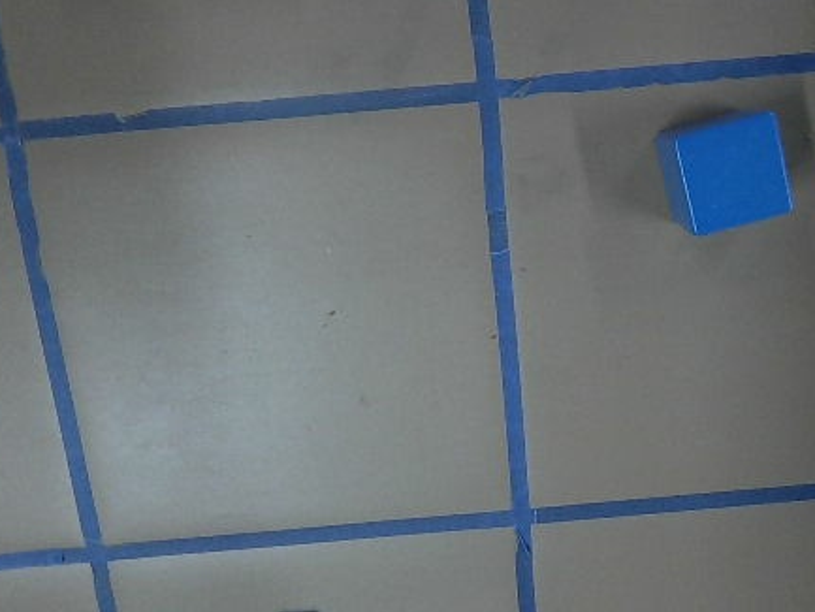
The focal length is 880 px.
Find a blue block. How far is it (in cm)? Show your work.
Pixel: (721, 164)
Edge pixels: (667, 187), (783, 159)
Size in the image = √((783 − 667)² + (187 − 159)²) = 119 px
True size ≈ 5.6 cm
Depth = focal length × true size / size in the image = 880 × 5.6 / 119 = 41.4 cm
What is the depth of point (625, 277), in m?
0.47
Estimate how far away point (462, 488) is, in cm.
49.9
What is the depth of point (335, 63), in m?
0.44
